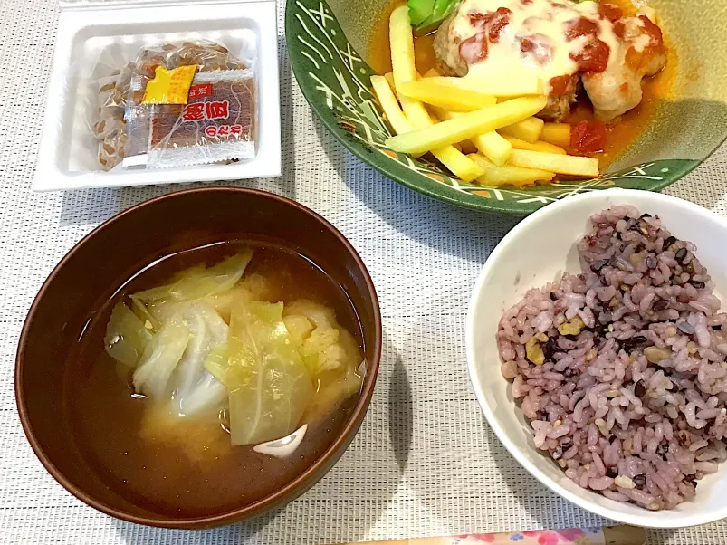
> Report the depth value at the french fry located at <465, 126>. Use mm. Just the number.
356
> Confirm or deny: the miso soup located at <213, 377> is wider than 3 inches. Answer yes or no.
yes
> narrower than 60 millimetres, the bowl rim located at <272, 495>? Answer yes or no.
no
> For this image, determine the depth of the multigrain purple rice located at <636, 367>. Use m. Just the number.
0.278
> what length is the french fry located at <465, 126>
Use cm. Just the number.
6.6
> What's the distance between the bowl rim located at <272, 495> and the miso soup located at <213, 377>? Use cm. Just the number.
5.1
